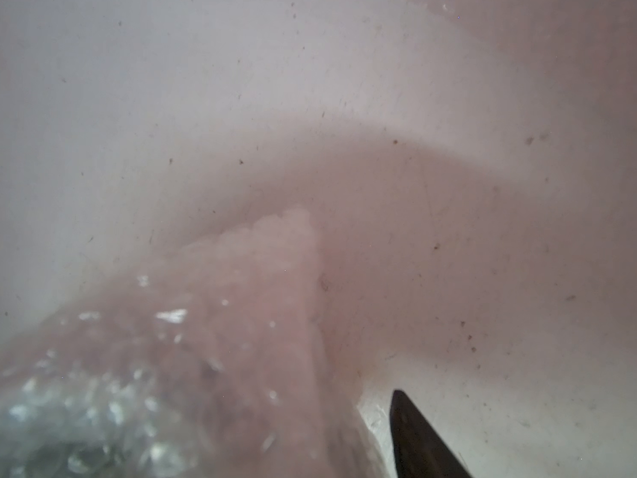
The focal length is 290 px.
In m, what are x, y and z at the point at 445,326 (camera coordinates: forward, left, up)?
(0.127, -0.056, -0.036)

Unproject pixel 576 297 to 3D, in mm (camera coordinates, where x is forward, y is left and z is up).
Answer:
(121, -107, -23)

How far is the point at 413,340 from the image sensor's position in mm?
129

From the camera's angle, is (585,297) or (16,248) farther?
(16,248)

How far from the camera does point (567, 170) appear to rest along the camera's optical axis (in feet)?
0.40

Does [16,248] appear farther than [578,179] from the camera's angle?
Yes

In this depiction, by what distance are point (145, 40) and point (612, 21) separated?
199 mm

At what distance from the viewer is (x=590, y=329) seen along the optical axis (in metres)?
0.12

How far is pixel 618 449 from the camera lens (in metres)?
0.12

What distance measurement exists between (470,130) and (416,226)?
0.142 feet

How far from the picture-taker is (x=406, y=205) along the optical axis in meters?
0.13

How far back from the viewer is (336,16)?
127mm

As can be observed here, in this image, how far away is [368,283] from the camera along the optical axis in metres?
0.13

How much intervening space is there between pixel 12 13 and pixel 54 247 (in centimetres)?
11.1

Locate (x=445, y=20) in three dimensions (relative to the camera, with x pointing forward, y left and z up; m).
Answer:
(0.123, -0.053, 0.085)

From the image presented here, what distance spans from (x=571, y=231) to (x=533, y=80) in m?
0.06

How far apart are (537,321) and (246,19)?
6.98 inches

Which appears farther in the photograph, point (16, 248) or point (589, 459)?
point (16, 248)

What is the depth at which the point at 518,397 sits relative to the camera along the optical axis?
0.411 feet

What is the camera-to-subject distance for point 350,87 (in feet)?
0.42

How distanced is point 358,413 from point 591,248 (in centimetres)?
11.9
